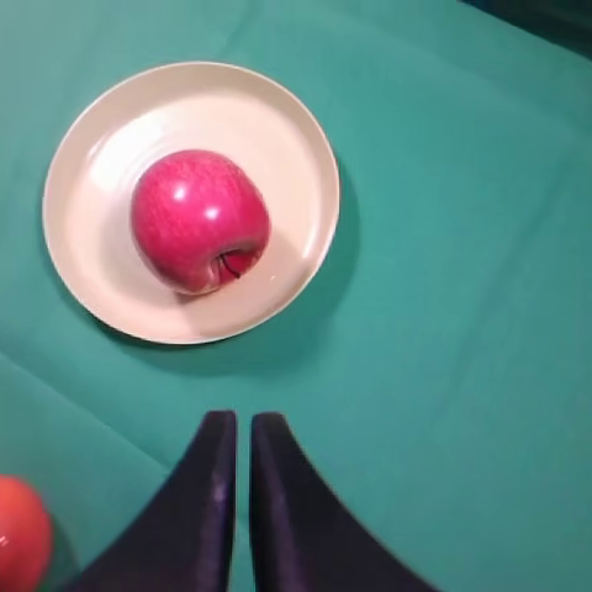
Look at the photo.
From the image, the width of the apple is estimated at 7cm.
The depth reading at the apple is 30cm.
